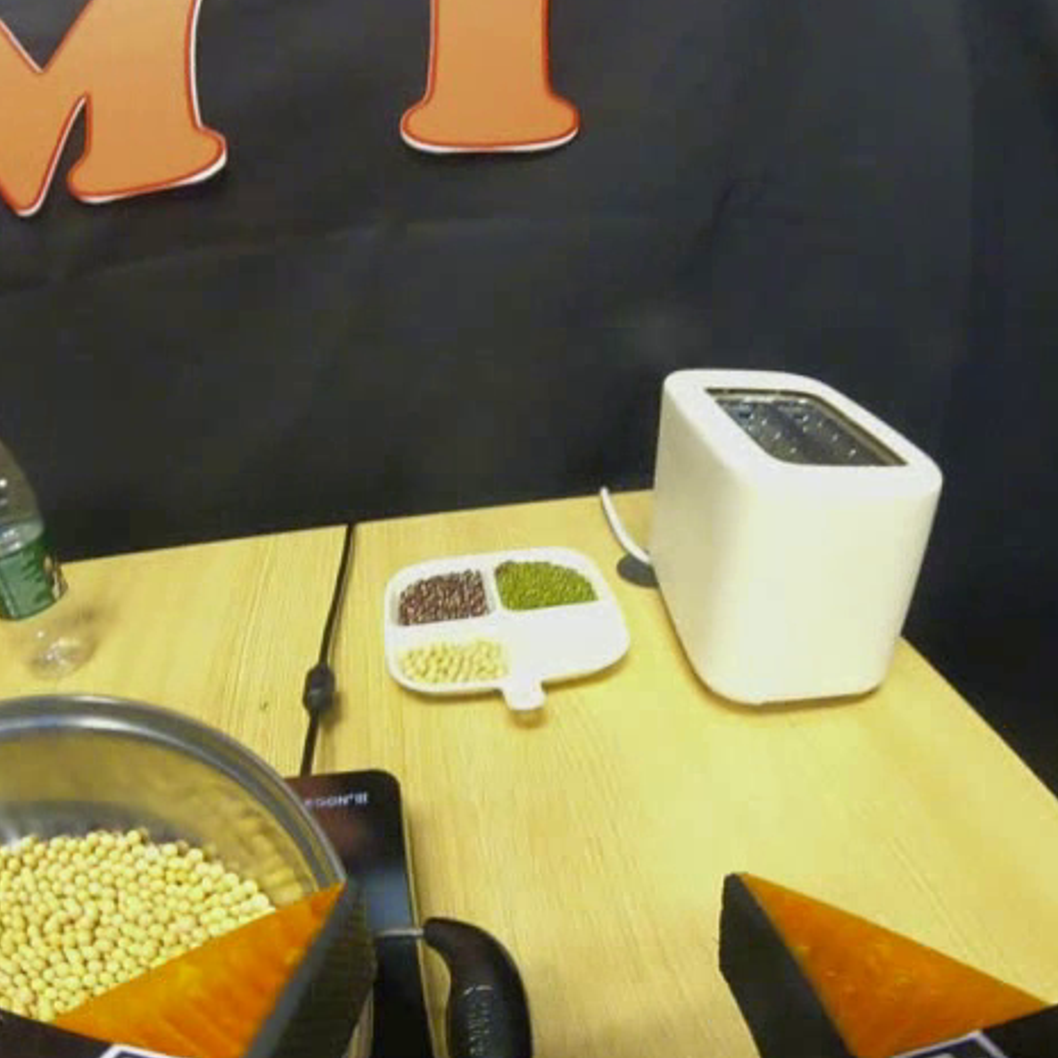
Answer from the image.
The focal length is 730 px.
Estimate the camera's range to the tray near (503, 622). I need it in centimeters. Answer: Approximately 47.5 centimeters.
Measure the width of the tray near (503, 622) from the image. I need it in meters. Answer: Approximately 0.156 meters.
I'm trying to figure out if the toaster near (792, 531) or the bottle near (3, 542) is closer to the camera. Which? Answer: The toaster.
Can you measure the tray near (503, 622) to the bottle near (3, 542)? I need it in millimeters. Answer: Approximately 358 millimeters.
